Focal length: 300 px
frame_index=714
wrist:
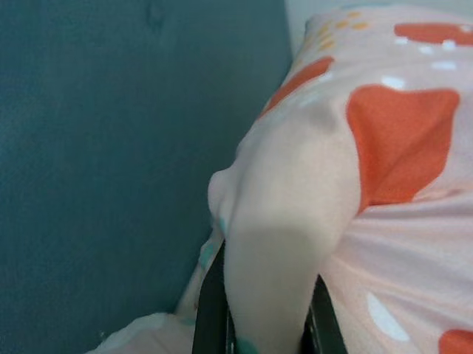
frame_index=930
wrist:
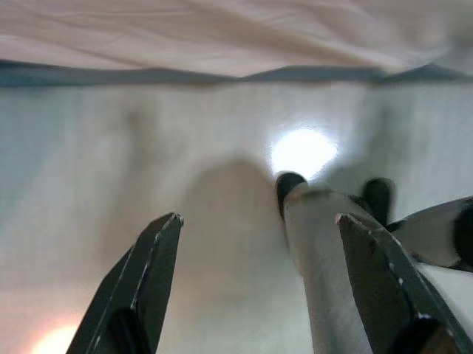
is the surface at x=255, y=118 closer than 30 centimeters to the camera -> nope
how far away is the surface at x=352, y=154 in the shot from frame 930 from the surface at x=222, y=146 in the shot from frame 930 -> 27.0 centimeters
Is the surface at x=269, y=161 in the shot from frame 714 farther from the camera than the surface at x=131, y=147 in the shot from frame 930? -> nope
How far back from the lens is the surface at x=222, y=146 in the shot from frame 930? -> 60.1 centimeters
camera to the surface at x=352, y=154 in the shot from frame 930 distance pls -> 62.2 centimeters
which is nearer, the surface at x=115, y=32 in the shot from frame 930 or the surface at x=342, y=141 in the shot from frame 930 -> the surface at x=115, y=32 in the shot from frame 930
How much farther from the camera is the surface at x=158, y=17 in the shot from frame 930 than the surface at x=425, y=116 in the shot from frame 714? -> 19.9 centimeters
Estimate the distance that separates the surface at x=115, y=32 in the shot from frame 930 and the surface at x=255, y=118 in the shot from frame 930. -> 33.0 centimeters
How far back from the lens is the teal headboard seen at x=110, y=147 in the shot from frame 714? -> 24.8 centimeters
